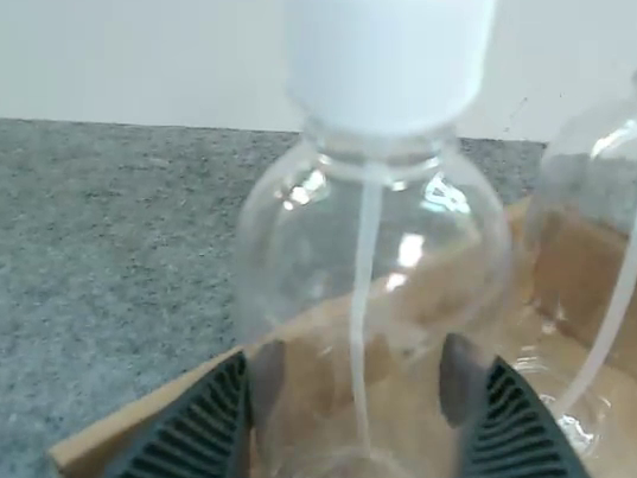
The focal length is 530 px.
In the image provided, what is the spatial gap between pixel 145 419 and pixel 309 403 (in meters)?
0.036

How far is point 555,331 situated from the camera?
0.186 meters

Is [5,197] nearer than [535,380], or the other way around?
[535,380]

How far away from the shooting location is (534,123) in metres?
0.285

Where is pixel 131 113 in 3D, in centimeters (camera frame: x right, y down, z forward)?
(-10.3, -6.9, 30.3)

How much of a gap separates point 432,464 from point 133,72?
9.76 inches

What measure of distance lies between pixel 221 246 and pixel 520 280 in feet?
0.387

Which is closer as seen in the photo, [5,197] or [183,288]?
[183,288]

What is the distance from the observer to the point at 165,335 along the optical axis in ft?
0.606

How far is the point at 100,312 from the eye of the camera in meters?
0.193

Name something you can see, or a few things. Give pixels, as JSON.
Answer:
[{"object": "capped bottle", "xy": [374, 261]}]

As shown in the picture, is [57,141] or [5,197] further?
[57,141]

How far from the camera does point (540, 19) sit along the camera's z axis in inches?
9.97

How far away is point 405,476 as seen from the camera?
0.131 metres

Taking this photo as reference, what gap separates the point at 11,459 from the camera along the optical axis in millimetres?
151

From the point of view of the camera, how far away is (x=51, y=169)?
266 mm

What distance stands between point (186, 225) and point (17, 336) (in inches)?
2.96

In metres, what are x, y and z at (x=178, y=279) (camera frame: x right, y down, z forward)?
(-0.053, 0.015, 0.206)
